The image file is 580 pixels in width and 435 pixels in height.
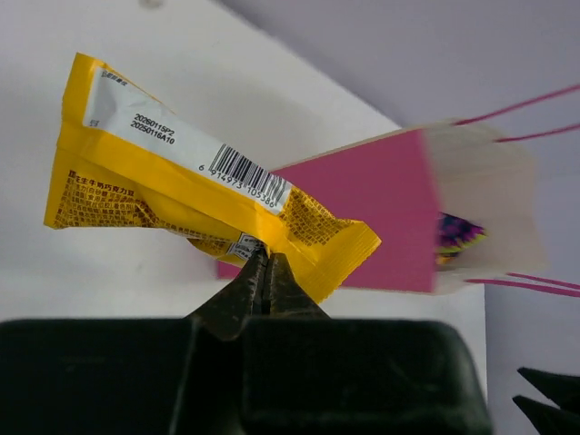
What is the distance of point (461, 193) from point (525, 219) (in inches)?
2.58

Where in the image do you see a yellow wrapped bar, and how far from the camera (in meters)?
[181, 190], 0.127 meters

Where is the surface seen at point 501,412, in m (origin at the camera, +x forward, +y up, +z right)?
(0.783, -0.430, 0.465)

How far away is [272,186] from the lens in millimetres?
139

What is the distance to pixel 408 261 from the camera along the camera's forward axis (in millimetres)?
233

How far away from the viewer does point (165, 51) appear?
398 mm

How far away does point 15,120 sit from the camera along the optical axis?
301 mm

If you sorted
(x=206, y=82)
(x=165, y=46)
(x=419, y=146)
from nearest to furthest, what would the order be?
(x=419, y=146)
(x=165, y=46)
(x=206, y=82)

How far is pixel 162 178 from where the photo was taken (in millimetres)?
125

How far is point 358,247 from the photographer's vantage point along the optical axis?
0.490 feet

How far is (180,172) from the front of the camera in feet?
0.415

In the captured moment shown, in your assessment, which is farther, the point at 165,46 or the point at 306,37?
the point at 306,37

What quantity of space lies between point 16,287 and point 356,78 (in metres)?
0.542

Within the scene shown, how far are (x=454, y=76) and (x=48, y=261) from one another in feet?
1.946

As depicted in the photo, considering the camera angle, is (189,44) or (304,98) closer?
(189,44)

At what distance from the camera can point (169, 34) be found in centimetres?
40.3

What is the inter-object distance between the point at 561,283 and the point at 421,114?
48.6 centimetres

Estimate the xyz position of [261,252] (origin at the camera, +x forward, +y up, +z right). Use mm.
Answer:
(140, -14, -11)
